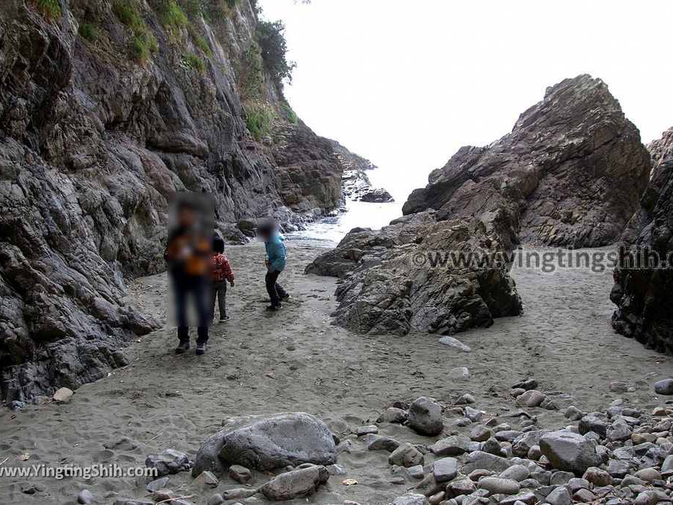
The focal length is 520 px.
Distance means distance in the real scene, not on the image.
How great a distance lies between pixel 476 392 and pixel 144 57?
43.1 ft

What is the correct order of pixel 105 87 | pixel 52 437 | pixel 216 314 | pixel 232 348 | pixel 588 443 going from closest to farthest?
pixel 588 443 < pixel 52 437 < pixel 232 348 < pixel 216 314 < pixel 105 87

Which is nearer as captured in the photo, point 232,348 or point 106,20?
point 232,348

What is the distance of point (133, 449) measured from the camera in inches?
162

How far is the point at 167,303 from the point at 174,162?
901 centimetres

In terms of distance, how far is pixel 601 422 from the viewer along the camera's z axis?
13.6ft

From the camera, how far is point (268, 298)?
30.5 ft

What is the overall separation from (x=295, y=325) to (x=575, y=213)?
14.2 metres

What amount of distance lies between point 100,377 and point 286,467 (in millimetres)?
3197

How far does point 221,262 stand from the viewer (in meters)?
7.72

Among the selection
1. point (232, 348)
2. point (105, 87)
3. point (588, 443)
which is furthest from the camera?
point (105, 87)

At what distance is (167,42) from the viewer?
1794cm

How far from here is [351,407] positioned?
204 inches

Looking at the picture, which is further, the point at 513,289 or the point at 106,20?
the point at 106,20

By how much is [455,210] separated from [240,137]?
10.7m

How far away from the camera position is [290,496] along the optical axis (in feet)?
10.5

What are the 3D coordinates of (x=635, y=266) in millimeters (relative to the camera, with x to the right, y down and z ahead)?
(4058, 196, 7012)

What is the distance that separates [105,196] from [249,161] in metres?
15.2

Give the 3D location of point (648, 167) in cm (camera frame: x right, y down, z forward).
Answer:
(1176, -318, 1949)

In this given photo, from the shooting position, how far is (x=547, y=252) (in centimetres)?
1559

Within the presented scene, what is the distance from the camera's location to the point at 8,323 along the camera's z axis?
5.56 m

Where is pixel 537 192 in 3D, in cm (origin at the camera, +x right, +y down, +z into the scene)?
(764, -228, 1971)

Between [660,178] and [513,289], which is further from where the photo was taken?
[513,289]
